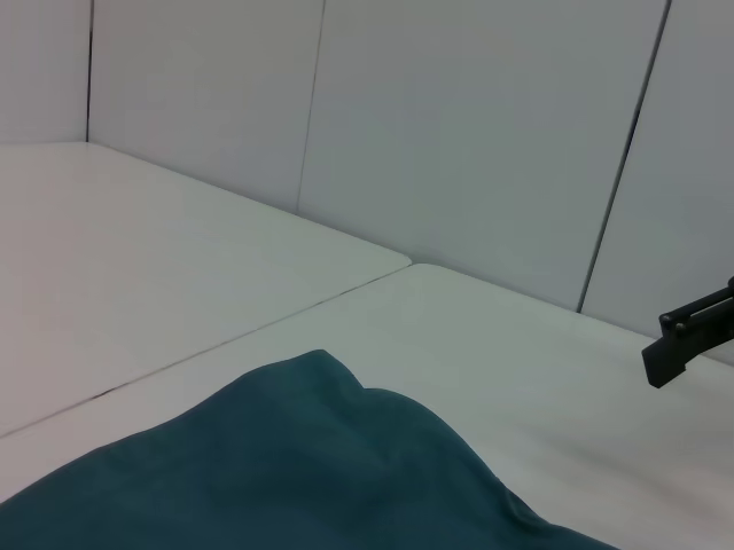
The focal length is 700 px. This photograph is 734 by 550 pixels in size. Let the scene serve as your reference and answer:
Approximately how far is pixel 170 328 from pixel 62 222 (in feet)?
0.85

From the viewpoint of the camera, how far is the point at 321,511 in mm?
376

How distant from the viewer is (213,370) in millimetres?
503

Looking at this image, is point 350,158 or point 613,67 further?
point 350,158

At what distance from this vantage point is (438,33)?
0.79 metres

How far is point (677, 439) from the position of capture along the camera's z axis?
0.53m

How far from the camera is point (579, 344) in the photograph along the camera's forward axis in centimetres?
68.0

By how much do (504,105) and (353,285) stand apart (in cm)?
25.8

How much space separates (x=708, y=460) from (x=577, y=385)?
4.48 inches

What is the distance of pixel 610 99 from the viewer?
0.71 metres

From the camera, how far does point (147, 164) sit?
1.03 meters

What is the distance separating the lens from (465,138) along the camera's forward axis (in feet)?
2.61

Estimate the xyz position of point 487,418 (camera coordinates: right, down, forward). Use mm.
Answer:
(93, 101, 509)

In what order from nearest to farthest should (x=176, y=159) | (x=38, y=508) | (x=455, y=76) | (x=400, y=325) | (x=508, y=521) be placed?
(x=38, y=508) < (x=508, y=521) < (x=400, y=325) < (x=455, y=76) < (x=176, y=159)

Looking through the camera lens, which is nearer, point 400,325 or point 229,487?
point 229,487

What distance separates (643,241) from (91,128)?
2.685ft

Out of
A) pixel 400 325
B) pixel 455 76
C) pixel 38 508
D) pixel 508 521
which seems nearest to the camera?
pixel 38 508

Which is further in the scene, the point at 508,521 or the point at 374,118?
the point at 374,118

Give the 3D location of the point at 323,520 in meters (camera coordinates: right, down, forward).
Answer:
(-0.019, 0.127, 0.370)

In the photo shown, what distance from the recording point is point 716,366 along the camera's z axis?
0.69 metres

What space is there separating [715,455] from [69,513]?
1.439ft

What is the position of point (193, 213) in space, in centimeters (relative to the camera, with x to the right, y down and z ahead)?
(-20.2, -8.0, 85.0)

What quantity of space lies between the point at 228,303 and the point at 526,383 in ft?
0.87
